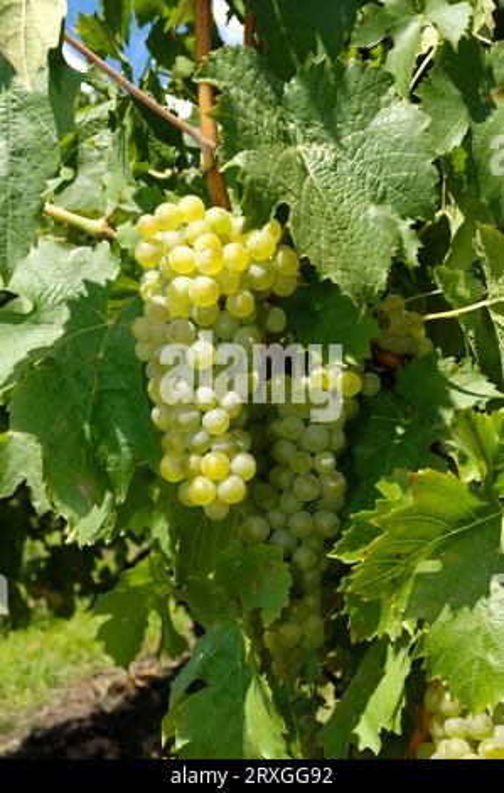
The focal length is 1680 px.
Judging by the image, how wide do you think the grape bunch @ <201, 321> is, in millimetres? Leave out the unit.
74
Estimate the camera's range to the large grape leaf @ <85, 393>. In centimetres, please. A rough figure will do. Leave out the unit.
92
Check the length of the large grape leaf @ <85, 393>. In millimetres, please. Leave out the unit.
159
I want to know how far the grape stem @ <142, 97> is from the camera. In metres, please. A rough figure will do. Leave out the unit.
0.89
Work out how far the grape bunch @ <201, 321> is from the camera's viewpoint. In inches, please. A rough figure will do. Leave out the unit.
34
